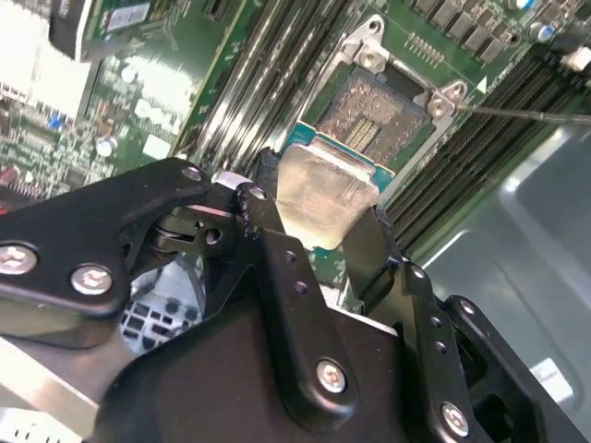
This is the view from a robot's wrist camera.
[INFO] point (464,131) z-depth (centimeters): 20
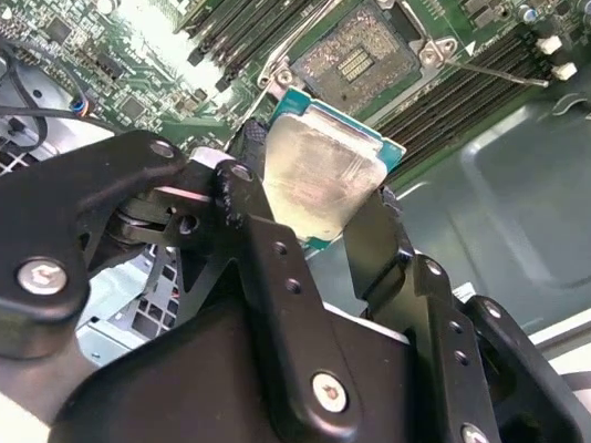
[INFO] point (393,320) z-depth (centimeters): 11
